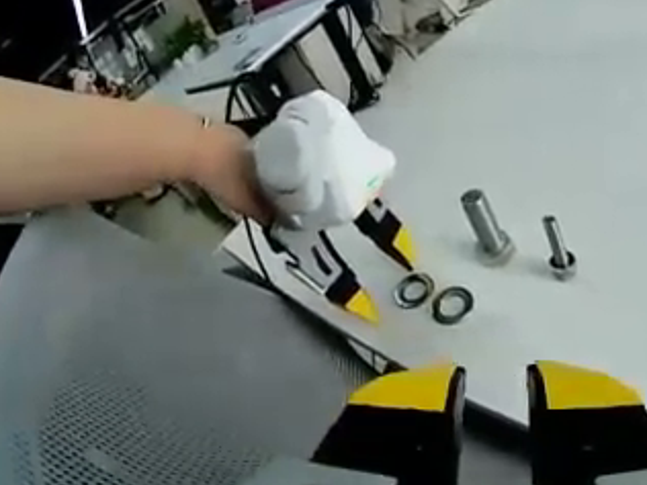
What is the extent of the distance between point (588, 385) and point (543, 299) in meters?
0.225

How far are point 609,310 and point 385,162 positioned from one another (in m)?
0.185

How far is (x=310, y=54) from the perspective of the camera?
7.516 ft

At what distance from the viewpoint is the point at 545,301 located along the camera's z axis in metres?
0.287

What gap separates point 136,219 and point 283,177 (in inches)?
149.69

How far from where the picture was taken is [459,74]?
617mm

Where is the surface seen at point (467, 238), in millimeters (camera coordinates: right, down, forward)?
(130, -3, 377)

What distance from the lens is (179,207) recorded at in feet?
10.485

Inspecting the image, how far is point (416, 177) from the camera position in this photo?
48.7cm

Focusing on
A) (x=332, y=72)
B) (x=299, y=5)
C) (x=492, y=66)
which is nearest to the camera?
(x=492, y=66)

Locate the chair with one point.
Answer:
(101, 467)

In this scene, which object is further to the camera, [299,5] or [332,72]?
[332,72]

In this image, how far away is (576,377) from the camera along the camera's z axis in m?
0.092

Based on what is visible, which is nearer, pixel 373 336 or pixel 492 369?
pixel 492 369

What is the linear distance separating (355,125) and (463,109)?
1.147 ft

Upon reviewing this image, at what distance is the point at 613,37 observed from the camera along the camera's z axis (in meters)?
0.471

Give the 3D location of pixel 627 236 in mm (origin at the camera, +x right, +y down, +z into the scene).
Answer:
(231, 2, 274)

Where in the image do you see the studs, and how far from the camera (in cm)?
(490, 226), 31.7 cm

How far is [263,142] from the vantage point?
231 mm
